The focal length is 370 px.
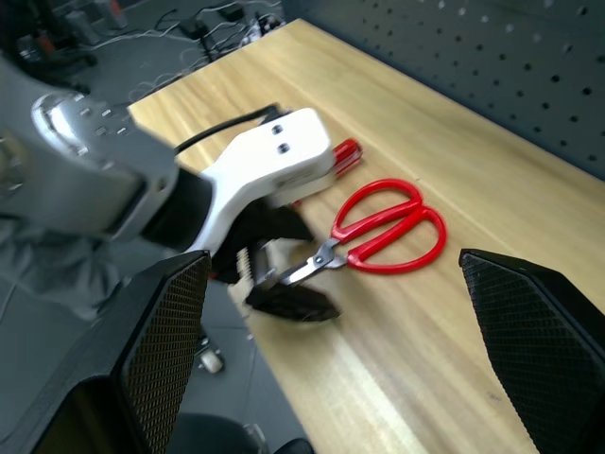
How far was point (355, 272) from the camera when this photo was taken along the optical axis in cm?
29.8

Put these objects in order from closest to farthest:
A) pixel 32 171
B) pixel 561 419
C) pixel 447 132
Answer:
pixel 561 419
pixel 32 171
pixel 447 132

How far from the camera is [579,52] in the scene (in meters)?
0.272

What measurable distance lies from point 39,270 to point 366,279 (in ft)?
2.869

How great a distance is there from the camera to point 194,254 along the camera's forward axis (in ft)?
0.308

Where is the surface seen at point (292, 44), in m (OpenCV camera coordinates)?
(-0.006, -0.268, 0.554)

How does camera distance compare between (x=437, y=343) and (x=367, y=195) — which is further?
(x=367, y=195)

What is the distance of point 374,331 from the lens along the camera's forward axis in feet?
0.874

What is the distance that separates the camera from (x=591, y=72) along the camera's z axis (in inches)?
10.70

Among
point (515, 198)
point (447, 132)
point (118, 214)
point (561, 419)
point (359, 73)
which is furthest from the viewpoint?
point (359, 73)

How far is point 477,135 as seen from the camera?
35.9 centimetres

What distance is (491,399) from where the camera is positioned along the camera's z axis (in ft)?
0.737

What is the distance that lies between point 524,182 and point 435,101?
0.138 meters

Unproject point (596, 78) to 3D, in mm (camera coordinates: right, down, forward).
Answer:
(220, -108, 271)

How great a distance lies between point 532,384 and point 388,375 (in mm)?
187

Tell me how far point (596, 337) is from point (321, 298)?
20.7 centimetres

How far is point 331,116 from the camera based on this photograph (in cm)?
42.6

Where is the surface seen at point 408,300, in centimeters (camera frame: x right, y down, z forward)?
(8.3, 5.6, 27.5)

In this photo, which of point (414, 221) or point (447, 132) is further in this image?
point (447, 132)

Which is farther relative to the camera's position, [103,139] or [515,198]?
[515,198]

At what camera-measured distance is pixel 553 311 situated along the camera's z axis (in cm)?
6.7

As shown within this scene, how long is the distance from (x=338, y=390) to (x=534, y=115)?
292 mm

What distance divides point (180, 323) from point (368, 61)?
47.8 centimetres
